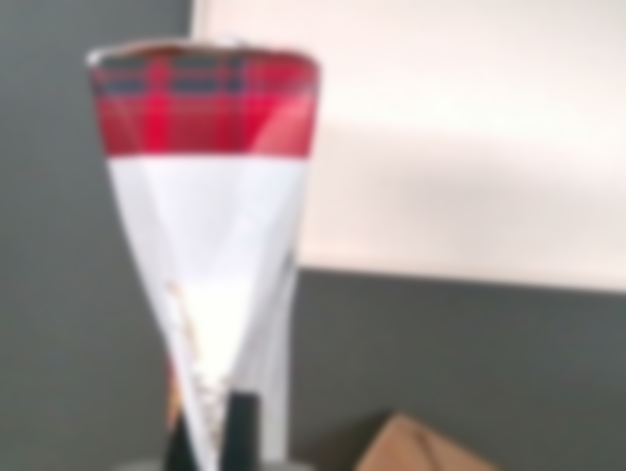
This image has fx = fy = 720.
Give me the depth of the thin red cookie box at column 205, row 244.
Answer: 14.0 cm
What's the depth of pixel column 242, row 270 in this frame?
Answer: 14.1 cm
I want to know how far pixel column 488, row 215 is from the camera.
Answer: 49.6 cm
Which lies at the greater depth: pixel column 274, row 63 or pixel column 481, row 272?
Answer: pixel column 481, row 272
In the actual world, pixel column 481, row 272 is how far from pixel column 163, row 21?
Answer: 27.2 cm
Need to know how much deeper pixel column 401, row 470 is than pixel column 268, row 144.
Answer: 33.6 cm
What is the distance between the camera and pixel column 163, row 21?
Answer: 43.2 cm
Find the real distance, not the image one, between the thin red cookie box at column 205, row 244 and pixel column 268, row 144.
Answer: 2.4 cm
